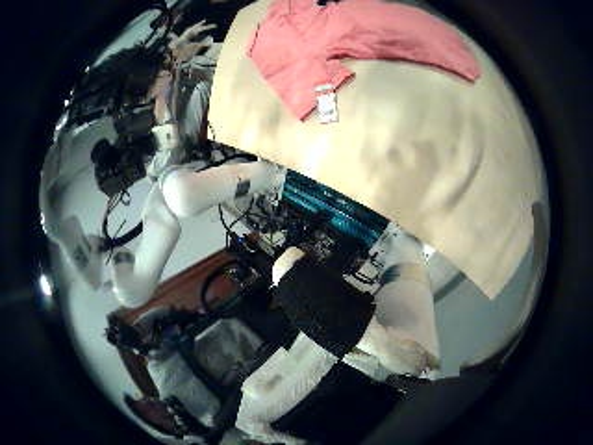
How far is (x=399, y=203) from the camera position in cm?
23.4

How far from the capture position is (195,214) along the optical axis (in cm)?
27.4

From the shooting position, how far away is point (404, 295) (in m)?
0.143

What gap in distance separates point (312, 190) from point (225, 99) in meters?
0.501

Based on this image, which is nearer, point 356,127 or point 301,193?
point 356,127

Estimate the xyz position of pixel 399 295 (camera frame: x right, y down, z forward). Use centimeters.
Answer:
(15.2, 10.9, 15.0)

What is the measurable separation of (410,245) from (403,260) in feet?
0.179

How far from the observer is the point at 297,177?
0.415 metres

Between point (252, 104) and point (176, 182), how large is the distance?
0.324m

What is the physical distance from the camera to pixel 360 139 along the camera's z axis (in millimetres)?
237

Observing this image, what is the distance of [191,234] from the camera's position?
1.654 metres

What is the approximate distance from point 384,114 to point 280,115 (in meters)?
0.249

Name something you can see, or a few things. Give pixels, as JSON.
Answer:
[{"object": "clothing", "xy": [353, 47]}]

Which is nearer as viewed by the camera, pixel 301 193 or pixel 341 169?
pixel 341 169

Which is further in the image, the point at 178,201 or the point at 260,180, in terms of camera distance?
the point at 260,180

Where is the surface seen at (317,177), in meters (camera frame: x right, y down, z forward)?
(0.062, -0.100, 0.326)

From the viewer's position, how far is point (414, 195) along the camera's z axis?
0.211 metres

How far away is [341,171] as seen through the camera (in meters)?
0.286
